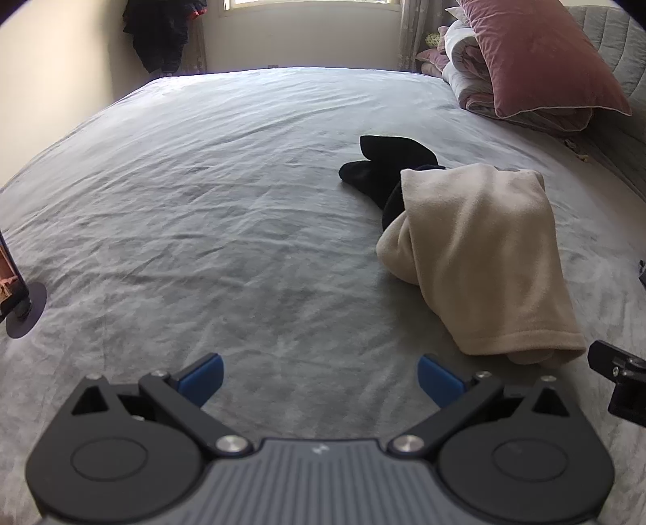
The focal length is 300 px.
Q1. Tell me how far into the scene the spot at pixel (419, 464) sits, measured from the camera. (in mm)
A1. That's 51 millimetres.

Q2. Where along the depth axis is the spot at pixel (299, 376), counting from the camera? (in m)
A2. The depth is 0.203 metres.

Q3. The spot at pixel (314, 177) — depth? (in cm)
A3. About 38.6 centimetres.

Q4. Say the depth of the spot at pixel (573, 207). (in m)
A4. Roughly 0.362 metres.

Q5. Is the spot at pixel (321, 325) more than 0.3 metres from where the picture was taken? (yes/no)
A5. No.

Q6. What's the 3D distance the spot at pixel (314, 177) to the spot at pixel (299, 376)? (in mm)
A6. 277 millimetres or so.

